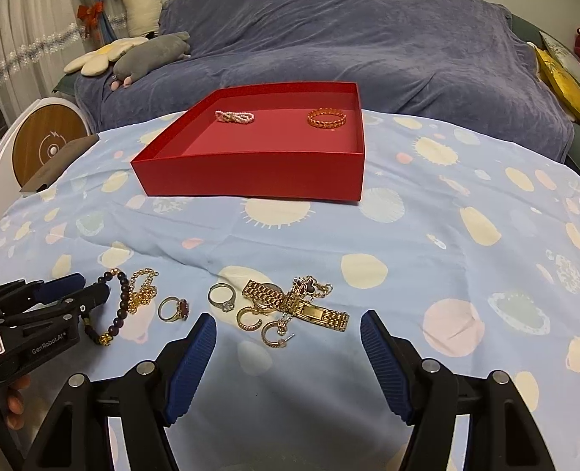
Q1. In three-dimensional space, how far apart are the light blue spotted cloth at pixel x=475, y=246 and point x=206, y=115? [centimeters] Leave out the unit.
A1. 41.0

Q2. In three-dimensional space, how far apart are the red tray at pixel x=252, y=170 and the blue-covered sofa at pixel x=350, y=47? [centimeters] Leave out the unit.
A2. 95.5

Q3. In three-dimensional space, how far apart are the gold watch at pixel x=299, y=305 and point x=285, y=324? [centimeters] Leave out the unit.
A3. 1.6

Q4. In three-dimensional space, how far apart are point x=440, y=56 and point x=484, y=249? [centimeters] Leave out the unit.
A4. 104.6

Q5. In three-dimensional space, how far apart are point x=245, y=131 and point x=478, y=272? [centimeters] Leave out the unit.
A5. 34.2

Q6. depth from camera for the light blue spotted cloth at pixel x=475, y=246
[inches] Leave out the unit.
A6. 7.3

